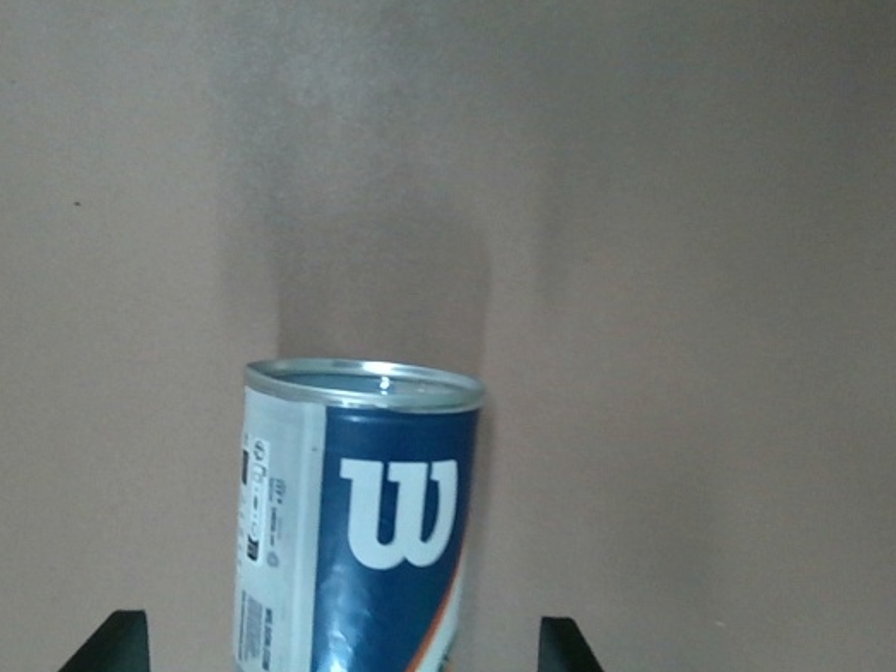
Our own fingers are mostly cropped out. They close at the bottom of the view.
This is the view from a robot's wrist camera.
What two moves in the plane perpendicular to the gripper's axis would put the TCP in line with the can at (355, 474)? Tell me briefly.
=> Go 0.002 m to the right and 0.042 m up.
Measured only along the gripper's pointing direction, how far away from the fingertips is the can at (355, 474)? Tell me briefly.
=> The can: 0.016 m.
